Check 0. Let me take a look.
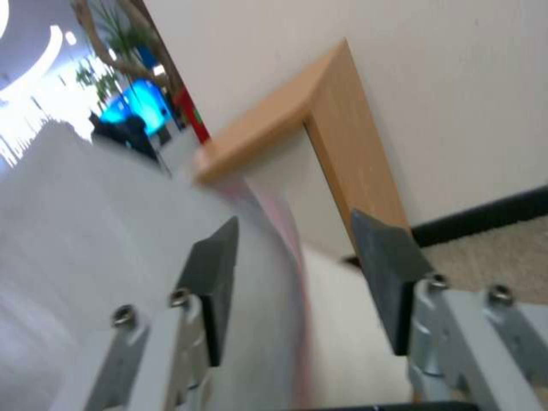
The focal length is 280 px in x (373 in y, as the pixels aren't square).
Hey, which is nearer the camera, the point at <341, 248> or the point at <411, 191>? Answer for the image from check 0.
The point at <341, 248>
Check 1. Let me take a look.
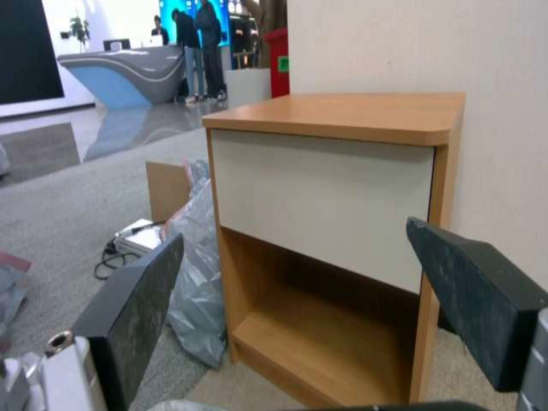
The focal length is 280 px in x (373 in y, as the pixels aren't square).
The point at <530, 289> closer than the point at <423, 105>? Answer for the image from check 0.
Yes
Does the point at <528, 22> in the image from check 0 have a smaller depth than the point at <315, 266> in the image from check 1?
Yes
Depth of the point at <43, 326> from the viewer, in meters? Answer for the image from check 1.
0.804 m
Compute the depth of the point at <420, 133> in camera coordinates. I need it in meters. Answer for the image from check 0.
0.625 m
